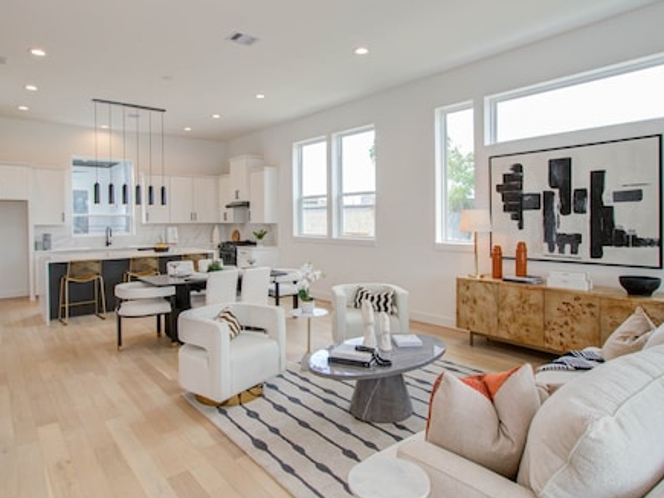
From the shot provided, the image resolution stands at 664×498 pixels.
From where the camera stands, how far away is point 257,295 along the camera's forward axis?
16.2 feet

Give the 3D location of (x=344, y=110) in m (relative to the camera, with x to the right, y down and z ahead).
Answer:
(0.18, -2.13, 6.67)

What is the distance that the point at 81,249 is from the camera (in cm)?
729

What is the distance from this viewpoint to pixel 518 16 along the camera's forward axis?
3815 mm

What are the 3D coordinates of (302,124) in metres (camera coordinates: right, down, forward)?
(-0.51, -2.16, 7.51)

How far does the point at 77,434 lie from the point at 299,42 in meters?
3.78

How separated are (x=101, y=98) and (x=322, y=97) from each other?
318 cm

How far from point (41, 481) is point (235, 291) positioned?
2.57 metres

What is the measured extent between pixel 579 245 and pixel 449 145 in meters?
1.93

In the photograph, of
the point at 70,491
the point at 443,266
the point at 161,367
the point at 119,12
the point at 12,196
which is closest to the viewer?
the point at 70,491

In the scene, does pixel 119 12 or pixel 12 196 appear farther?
pixel 12 196

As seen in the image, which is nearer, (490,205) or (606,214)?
(606,214)

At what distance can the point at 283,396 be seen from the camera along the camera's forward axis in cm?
353

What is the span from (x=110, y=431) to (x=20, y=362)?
2070mm

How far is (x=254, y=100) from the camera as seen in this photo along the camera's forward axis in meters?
6.41

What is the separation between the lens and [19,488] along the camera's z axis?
2402 millimetres

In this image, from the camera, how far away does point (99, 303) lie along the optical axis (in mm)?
6469

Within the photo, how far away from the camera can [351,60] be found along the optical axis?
15.8 feet

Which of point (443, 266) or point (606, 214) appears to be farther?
point (443, 266)

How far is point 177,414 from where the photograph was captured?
3.24 meters

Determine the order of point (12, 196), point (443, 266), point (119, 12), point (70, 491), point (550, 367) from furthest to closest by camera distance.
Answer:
point (12, 196) > point (443, 266) > point (119, 12) > point (550, 367) > point (70, 491)

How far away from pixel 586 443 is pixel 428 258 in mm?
4563

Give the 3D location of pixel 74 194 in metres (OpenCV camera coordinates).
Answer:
(-4.75, -1.01, 8.01)
